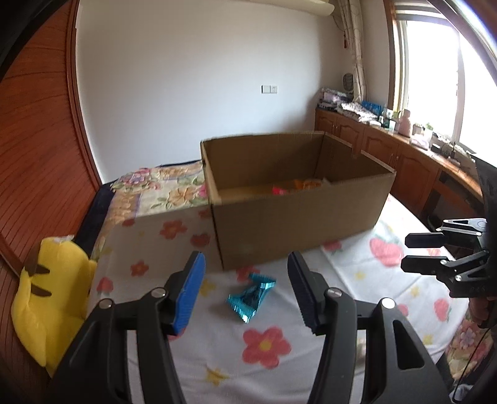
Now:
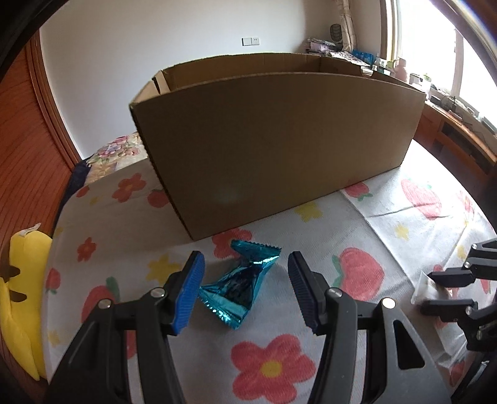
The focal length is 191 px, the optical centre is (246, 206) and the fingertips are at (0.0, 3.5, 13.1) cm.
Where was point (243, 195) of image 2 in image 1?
[255, 249]
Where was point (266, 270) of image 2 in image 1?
[266, 291]
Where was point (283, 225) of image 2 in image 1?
[279, 267]
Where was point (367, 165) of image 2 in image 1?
[342, 230]
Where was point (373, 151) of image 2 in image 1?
[345, 222]
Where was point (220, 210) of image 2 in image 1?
[244, 255]
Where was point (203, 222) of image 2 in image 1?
[233, 261]
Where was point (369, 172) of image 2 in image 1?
[343, 234]
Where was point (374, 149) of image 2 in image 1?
[346, 221]
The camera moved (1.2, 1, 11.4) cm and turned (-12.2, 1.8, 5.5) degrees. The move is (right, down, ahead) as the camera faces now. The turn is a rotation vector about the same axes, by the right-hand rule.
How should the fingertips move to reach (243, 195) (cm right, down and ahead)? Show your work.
Same point in image 1: (255, 249)
Lens distortion: too large to triangulate
Depth by eye ~ 14.0 cm
Right of the camera = (x - centre x) * depth / focal length = (243 - 246) * 14.0 / 191 = -0.2 cm
Down from the camera = (y - centre y) * depth / focal length = (195 - 206) * 14.0 / 191 = -0.8 cm
Offset = (right, down, depth) - fingertips = (-0.2, -0.8, 14.0) - (0.0, 3.5, 13.1) = (-0.2, -4.3, 0.9) cm
If I closed now, would that point be between the fingertips? no
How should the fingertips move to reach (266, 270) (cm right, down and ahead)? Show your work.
Same point in image 1: (266, 291)
Lens distortion: too large to triangulate
Depth by eye ~ 13.3 cm
Right of the camera = (x - centre x) * depth / focal length = (266 - 246) * 13.3 / 191 = 1.4 cm
Down from the camera = (y - centre y) * depth / focal length = (270 - 206) * 13.3 / 191 = 4.5 cm
Offset = (right, down, depth) - fingertips = (1.4, 4.5, 13.3) - (0.0, 3.5, 13.1) = (1.4, 1.0, 0.2) cm
If I closed now, would that point be between the fingertips? maybe
